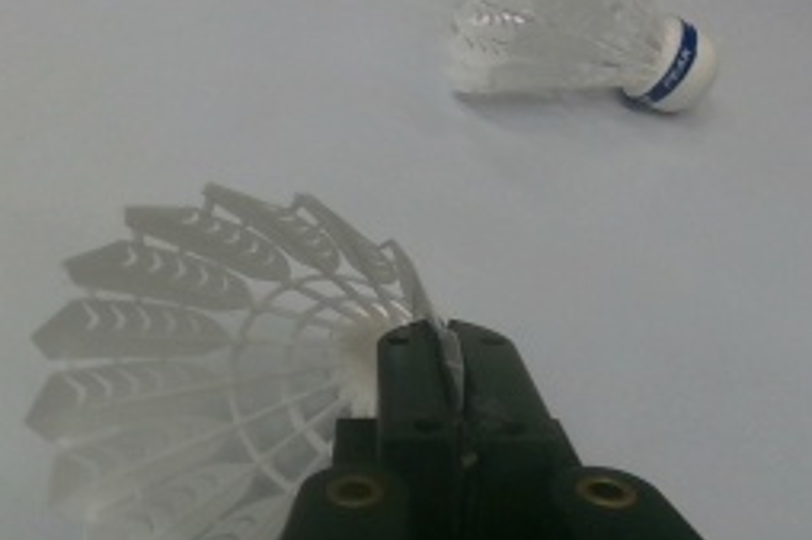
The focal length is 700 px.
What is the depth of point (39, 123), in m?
0.19
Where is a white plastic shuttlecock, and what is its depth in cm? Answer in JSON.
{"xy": [561, 23], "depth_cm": 19.4}
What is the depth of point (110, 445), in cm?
14.1
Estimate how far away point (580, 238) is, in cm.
19.9
